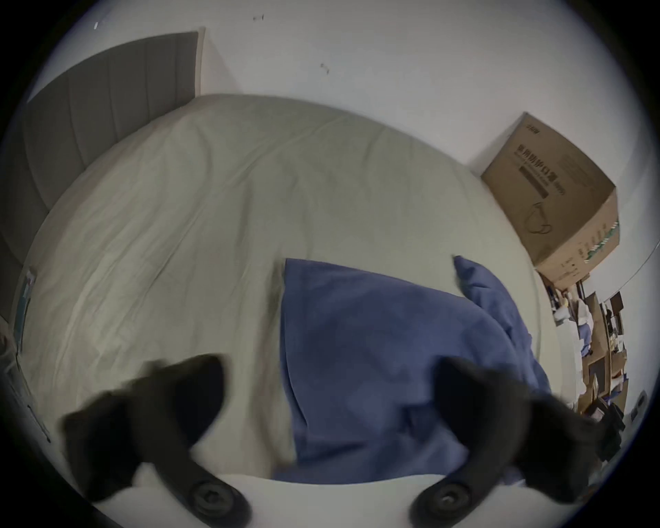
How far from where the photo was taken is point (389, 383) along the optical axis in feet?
0.486

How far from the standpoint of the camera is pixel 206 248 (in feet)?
0.608

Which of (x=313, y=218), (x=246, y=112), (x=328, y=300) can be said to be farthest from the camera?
(x=246, y=112)

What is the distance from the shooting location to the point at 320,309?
18.0 centimetres

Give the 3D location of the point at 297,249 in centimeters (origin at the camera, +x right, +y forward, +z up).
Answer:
(-3.7, 21.6, 1.7)

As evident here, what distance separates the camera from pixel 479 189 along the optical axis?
61.3 centimetres

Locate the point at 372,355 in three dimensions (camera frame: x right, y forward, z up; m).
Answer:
(0.038, 0.161, -0.081)

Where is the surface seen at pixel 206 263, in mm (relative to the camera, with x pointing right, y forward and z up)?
(-128, 177, 1)

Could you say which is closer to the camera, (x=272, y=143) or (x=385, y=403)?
(x=385, y=403)

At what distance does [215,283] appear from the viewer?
16.9 centimetres

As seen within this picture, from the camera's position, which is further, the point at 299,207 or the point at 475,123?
the point at 475,123

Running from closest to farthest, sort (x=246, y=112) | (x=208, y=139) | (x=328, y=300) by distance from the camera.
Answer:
(x=328, y=300) < (x=208, y=139) < (x=246, y=112)

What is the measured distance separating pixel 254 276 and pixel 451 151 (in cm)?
104.5

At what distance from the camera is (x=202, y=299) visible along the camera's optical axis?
157 millimetres

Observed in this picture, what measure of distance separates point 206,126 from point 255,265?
0.438 meters

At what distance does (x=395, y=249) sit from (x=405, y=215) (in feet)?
0.297

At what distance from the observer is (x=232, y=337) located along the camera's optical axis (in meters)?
0.149

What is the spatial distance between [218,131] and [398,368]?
21.20 inches

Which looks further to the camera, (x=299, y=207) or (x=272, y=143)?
(x=272, y=143)

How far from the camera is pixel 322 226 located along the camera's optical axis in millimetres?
244

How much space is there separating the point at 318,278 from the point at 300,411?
12.6 centimetres

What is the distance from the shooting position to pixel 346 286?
197 mm

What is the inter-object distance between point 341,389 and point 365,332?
0.056 metres
